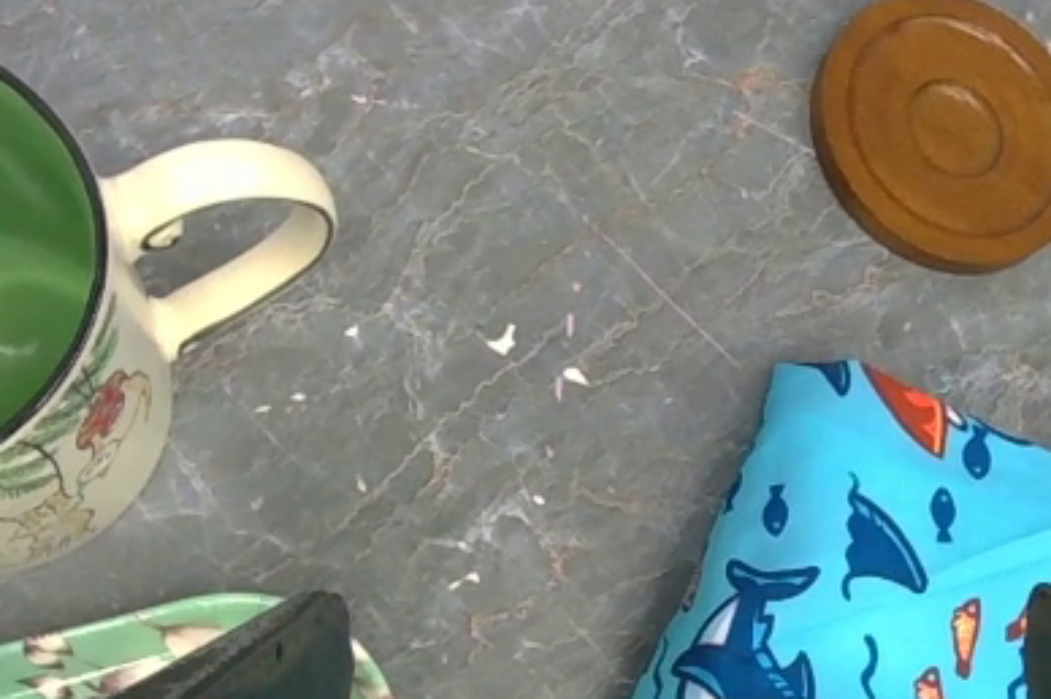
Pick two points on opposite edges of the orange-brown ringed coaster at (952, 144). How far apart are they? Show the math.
Physical size ≈ 10.7 cm
Edge pixels: (883, 2), (1013, 261)
Size in pixels = sqrt((1013 - 883)^2 + (261 - 2)^2) = 290 px
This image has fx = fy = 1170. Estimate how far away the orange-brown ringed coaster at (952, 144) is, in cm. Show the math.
Depth = focal length * physical size / size in pixels = 1170 * 10.7 / 290 = 43.2 cm
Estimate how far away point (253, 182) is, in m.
0.27
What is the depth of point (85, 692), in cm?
31.5
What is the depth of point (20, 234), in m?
0.32
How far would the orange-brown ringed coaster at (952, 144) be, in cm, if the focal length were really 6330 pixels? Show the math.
Depth = focal length * physical size / size in pixels = 6330 * 10.7 / 290 = 233.6 cm
